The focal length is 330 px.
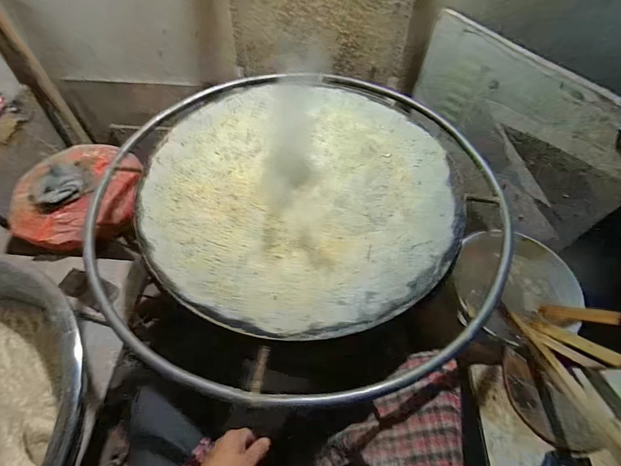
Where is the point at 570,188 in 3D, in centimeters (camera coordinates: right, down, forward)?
(65.3, -11.2, 84.3)

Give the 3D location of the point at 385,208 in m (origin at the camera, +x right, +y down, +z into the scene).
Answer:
(0.143, -0.047, 0.636)

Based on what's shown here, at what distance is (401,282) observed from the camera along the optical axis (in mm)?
554

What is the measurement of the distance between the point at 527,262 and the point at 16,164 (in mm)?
1460

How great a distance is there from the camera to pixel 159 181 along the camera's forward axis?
2.162 feet

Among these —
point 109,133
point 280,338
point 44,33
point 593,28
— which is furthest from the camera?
point 109,133

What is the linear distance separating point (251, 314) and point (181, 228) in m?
0.212

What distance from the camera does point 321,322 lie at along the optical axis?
516mm

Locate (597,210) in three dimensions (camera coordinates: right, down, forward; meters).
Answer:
(0.674, -0.053, 0.786)

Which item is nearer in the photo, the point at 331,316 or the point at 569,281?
the point at 331,316

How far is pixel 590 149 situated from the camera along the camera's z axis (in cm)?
74.4

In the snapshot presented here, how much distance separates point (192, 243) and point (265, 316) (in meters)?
0.190

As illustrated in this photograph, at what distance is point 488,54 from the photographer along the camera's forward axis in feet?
2.732

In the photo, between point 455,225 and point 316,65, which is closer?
point 455,225

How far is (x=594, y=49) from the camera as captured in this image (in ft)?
2.298

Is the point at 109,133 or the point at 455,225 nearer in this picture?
the point at 455,225

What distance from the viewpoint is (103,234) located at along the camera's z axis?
2.704ft

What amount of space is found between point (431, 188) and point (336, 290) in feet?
0.988

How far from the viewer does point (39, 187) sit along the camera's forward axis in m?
0.820

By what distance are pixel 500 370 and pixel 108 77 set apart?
139.0 cm

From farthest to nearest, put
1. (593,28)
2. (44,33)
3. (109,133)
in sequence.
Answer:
(109,133) → (44,33) → (593,28)

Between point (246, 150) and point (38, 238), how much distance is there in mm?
537

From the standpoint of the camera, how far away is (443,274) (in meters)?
0.565
